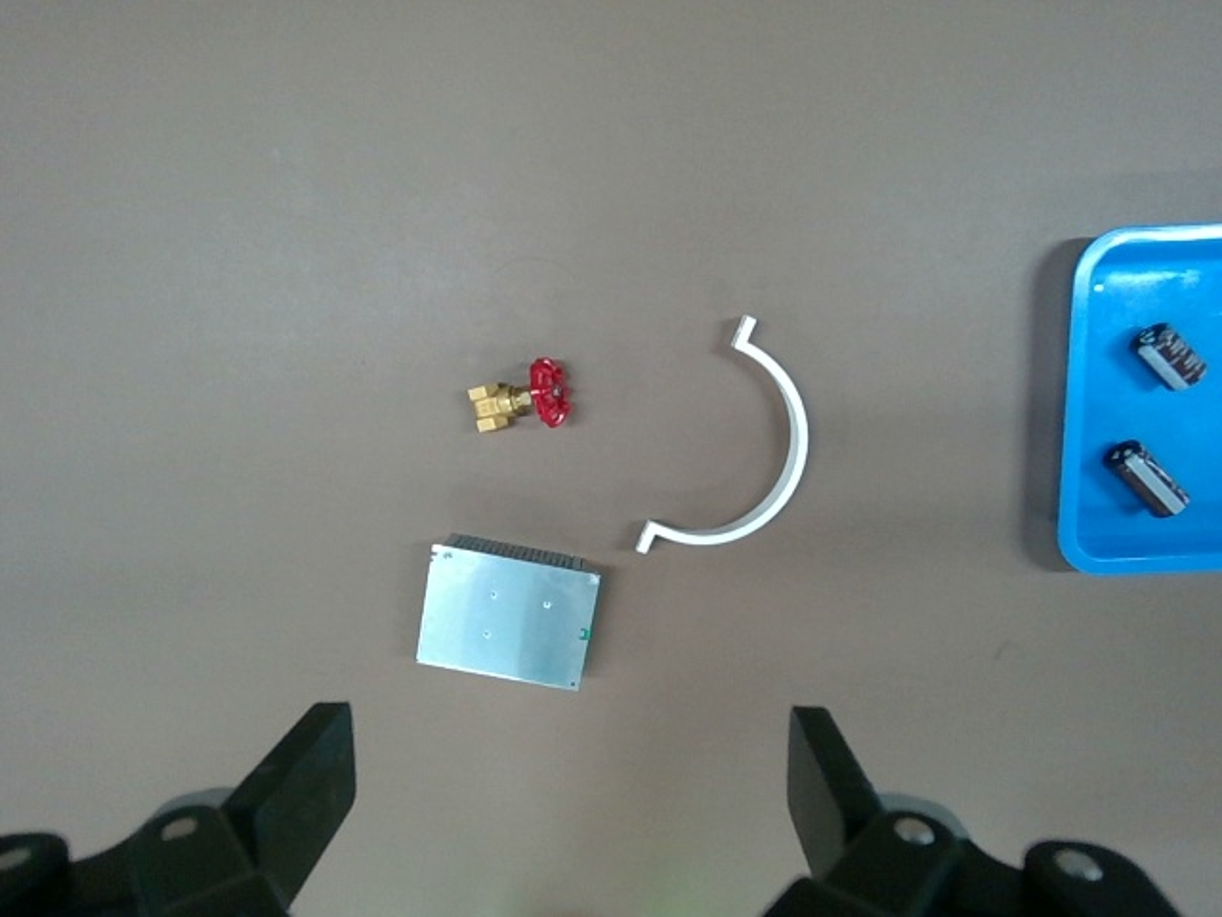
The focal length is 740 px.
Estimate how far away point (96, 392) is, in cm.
57.8
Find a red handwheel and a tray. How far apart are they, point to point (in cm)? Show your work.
Red handwheel: at (548, 390), depth ≈ 53.8 cm
Tray: at (1142, 276), depth ≈ 56.6 cm
Difference in the image plane ≈ 46.5 cm
Depth difference = 56.6 − 53.8 = 2.8 cm
Straight-line distance = √(difference in the image plane² + depth difference²) = √(46.5² + 2.8²) = 46.6 cm
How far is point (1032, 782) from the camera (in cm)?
63.9
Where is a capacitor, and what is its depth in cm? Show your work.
Position in the image: (1131, 459)
Opposite edges: (1115, 446), (1180, 511)
Size in pixels = √((1180 − 1115)² + (511 − 446)²) = 92 px
Physical size ≈ 7.1 cm
Distance from the camera = focal length × physical size / size in pixels = 740 × 7.1 / 92 = 57.1 cm
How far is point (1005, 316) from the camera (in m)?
0.573
